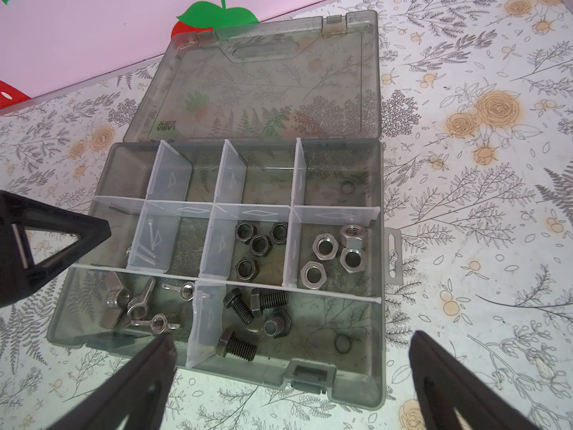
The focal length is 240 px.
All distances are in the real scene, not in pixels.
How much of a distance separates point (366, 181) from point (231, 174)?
0.144 meters

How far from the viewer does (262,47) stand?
347mm

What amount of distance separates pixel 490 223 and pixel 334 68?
0.243 meters

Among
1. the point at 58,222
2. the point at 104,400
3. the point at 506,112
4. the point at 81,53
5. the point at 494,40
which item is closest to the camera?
the point at 104,400

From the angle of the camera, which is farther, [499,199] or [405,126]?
[405,126]

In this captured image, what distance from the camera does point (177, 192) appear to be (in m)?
0.283

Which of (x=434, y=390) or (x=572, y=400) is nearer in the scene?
(x=434, y=390)

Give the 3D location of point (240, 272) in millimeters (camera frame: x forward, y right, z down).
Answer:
(249, -47, 54)

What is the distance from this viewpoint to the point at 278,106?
311 millimetres

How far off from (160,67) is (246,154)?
0.215 metres

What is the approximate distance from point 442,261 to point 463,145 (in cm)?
11.9

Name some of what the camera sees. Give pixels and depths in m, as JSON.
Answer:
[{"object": "silver wing nuts", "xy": [131, 305], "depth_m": 0.250}]

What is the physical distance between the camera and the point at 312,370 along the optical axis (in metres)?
0.199

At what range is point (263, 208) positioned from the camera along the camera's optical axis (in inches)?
8.59

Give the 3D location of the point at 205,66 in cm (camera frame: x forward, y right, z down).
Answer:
(36.0, -12.0, -20.7)

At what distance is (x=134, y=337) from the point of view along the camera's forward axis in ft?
0.797

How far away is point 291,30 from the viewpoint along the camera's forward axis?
1.121 ft

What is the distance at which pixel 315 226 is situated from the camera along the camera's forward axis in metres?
0.254
